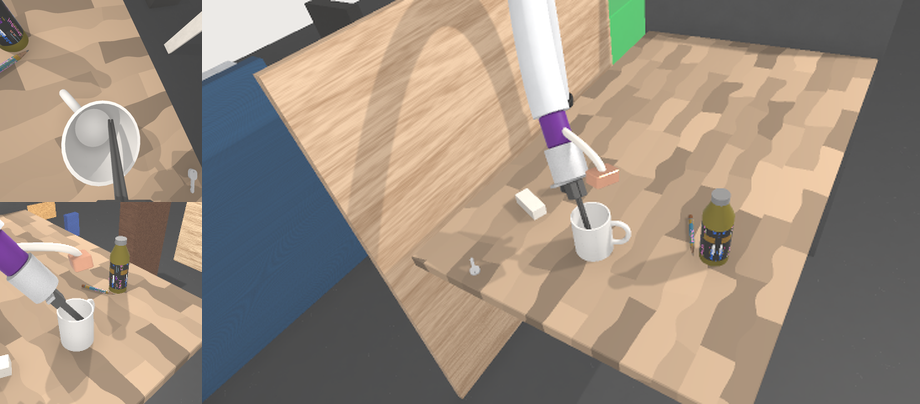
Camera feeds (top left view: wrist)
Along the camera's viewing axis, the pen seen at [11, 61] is 14.9 cm out.
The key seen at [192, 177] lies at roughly 18.5 cm from the camera.
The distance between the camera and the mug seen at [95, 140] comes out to 15.9 cm.
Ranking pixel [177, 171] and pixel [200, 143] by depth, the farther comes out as pixel [200, 143].
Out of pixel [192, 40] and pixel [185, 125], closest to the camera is pixel [185, 125].
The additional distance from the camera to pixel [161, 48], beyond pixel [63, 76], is 117.1 cm.
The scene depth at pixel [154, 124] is 19.1 cm.
